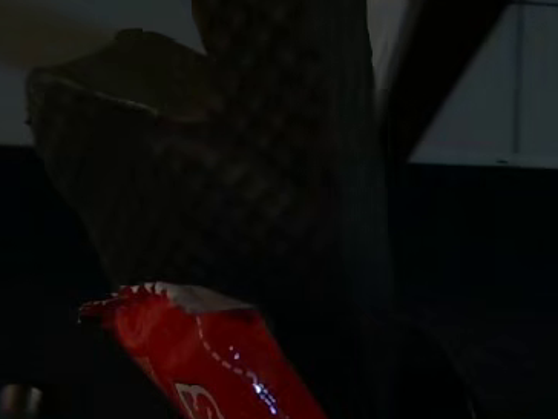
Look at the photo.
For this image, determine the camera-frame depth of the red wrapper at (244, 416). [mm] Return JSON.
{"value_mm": 56}
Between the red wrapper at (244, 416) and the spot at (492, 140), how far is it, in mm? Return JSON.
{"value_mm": 634}
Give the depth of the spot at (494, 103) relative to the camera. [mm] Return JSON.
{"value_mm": 649}
